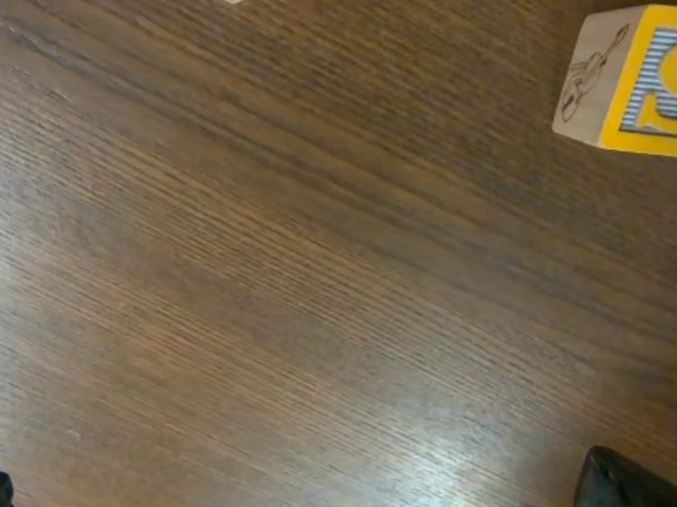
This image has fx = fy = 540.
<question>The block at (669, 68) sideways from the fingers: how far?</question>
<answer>My estimate is 0.087 m right.</answer>
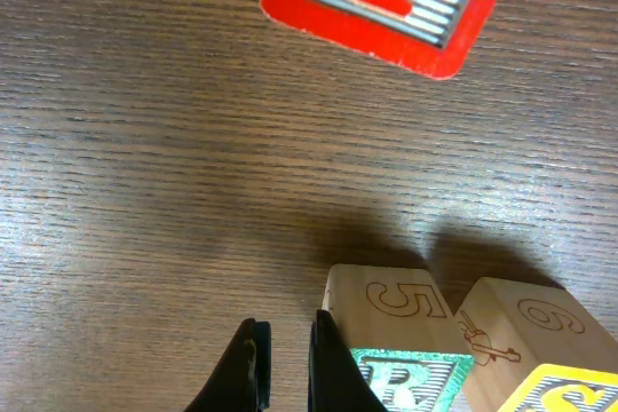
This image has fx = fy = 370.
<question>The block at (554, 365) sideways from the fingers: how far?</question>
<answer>My estimate is 0.066 m right.</answer>
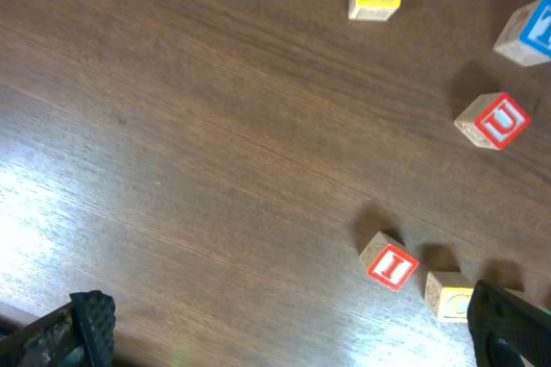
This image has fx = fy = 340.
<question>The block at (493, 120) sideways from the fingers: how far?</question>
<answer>My estimate is 0.150 m right.</answer>
